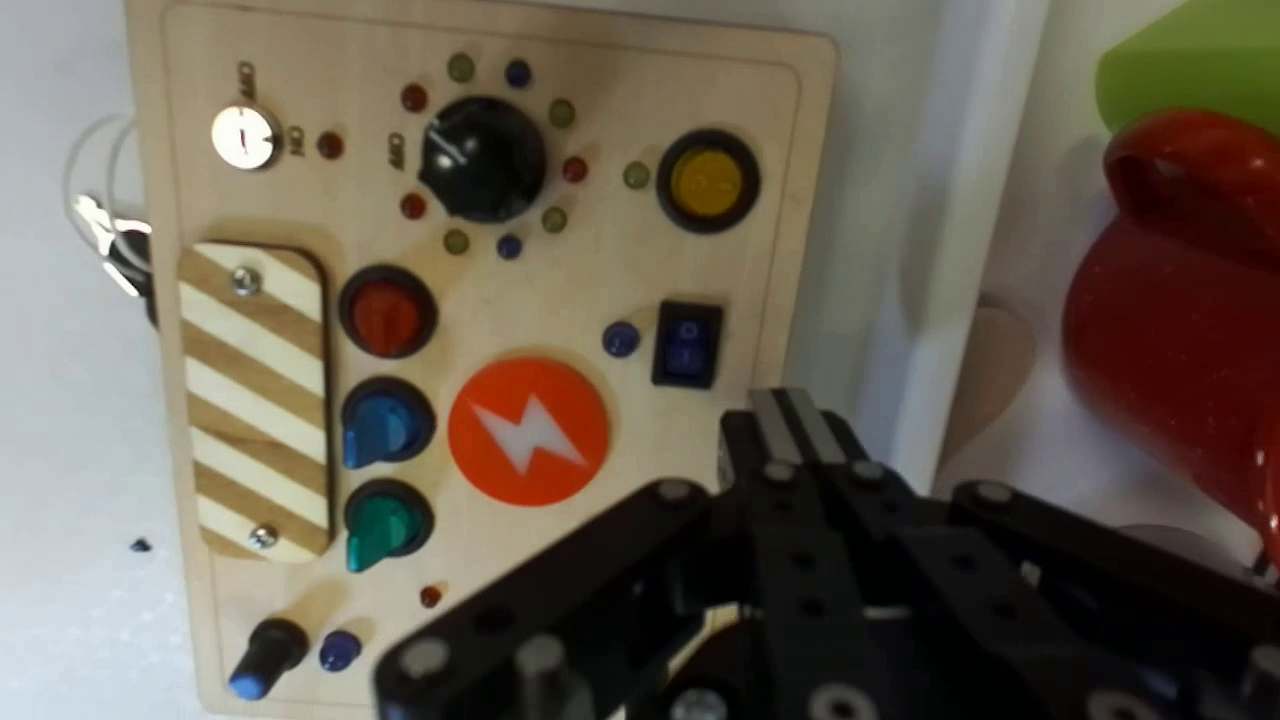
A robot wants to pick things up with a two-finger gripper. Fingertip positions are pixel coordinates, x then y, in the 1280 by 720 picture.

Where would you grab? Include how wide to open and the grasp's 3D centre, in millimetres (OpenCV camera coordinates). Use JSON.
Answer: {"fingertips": [[320, 591], [443, 454]], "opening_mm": 53, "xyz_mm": [-66, 42, 186]}

